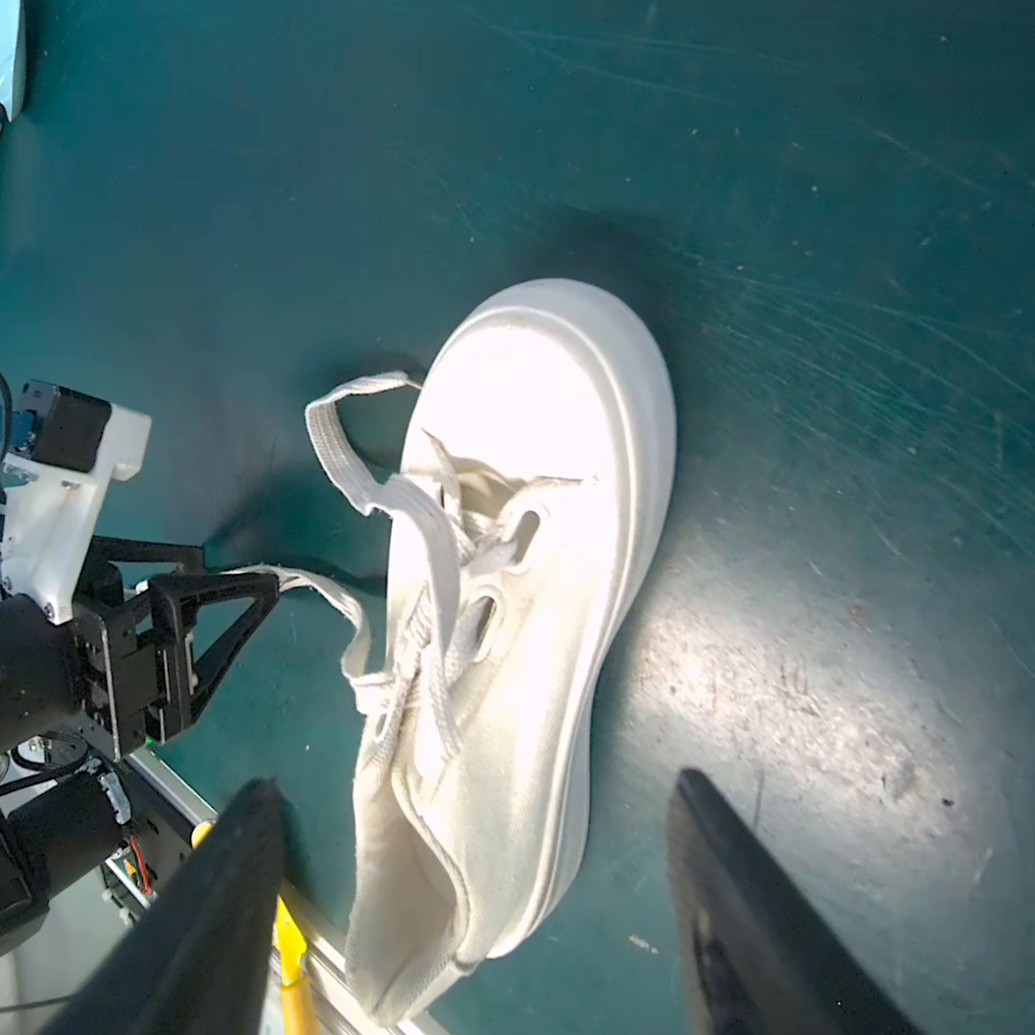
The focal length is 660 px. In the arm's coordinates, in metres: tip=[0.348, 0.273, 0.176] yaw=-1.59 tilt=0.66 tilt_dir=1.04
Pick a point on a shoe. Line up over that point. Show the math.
Shoe: at (524, 501)
Where the gripper would land: (723, 518)
Gap right in the image ≈ -0.048 m
Gap up in the image ≈ 0.011 m
Image right, in the arm's axes = (cos(yaw), sin(yaw)) = (cos(-1.59), sin(-1.59)) = (-0.019, -1.000)
Image up, in the arm's axes = (-sin(yaw), cos(yaw)) = (1.000, -0.019)
Move = gap right × image right + gap up × image up = -0.048 × (-0.019, -1.000) + 0.011 × (1.000, -0.019) = (0.012, 0.048) m
Target = tip + move = (0.348, 0.273) + (0.012, 0.048) = (0.360, 0.321) m
Length of the move = √(0.012² + 0.048²) = 0.049 m
Already lined up (within 0.02 m)? 0.049 ≥ 0.02, so no
